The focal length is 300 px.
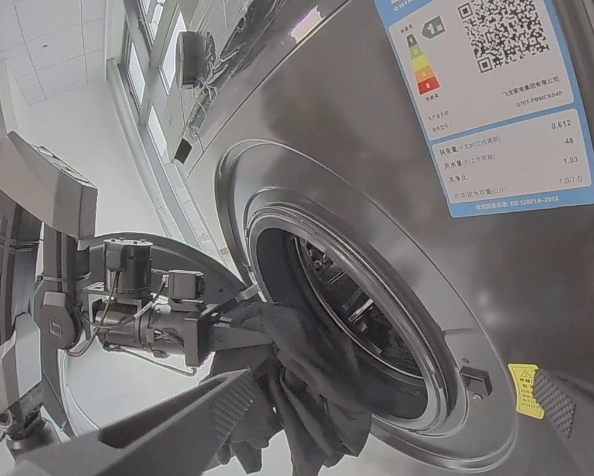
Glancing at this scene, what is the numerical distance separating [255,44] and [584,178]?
20.1 cm

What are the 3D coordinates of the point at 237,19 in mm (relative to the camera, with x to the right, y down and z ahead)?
(-48, -142, 179)

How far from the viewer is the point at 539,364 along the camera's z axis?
0.122 metres

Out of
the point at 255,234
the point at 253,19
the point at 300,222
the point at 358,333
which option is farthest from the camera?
the point at 358,333

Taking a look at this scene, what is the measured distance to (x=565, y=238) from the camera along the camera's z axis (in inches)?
3.38

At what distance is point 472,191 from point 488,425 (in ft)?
0.684

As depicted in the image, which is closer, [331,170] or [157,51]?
[331,170]

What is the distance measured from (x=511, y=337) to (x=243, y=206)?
317mm

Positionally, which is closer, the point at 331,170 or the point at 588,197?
the point at 588,197

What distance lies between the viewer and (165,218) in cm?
402.4

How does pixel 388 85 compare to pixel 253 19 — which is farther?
pixel 253 19

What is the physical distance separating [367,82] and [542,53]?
3.19 inches

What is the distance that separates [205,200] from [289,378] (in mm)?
290

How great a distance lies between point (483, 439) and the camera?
0.691ft

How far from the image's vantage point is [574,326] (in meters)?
0.096

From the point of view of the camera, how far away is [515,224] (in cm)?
10.2

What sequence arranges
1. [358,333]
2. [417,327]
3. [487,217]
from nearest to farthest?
[487,217] → [417,327] → [358,333]

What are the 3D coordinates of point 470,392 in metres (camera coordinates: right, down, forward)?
(0.125, 0.123, 0.193)

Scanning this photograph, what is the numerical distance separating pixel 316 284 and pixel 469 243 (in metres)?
0.405

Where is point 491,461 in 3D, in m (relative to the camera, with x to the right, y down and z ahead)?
(0.169, 0.224, 0.215)

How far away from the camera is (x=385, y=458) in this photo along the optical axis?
0.504m

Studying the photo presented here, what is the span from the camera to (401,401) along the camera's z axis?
369 millimetres

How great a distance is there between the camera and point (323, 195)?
0.217m
